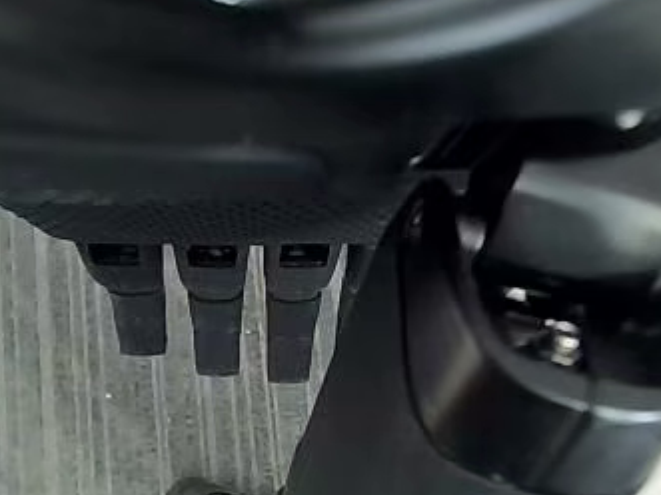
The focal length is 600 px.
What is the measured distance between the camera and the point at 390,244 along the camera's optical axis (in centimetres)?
7.0

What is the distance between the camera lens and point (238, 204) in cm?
7.8

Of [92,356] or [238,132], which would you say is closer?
[238,132]

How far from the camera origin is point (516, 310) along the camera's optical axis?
6.5 centimetres

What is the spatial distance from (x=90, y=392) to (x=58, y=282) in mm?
117

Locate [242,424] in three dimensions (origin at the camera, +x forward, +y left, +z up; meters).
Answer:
(0.599, 0.088, -0.181)

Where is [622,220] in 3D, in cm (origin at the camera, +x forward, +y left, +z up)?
(6.3, -2.8, 0.2)

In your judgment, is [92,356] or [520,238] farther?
[92,356]

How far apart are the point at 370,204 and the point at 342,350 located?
0.018 m

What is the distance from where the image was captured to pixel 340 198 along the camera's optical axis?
7.6 centimetres

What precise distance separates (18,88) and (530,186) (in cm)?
4.6

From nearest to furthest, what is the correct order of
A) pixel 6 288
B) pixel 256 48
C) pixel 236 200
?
pixel 256 48, pixel 236 200, pixel 6 288

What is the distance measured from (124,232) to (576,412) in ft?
0.220

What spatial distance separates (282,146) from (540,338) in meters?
0.032

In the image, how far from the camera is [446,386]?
6.2 cm

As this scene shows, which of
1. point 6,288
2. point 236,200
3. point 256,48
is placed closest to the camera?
point 256,48

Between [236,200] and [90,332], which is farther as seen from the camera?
[90,332]

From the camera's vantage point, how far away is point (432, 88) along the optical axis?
0.056 meters

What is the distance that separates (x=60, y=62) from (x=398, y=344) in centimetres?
4.2

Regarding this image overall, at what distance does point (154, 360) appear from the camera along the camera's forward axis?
596mm

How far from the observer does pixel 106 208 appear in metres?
0.087

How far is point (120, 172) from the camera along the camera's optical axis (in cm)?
6.2

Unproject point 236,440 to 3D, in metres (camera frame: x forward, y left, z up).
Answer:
(0.593, 0.094, -0.196)
